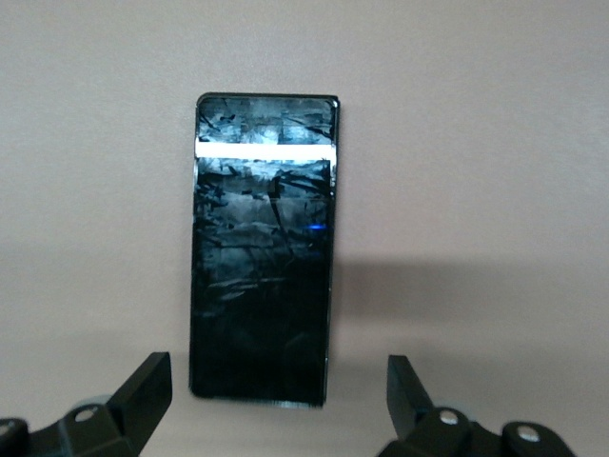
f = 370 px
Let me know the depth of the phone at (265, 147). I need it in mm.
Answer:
179
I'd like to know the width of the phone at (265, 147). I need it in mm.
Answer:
70
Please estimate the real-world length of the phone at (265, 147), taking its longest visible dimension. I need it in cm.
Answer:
15.2
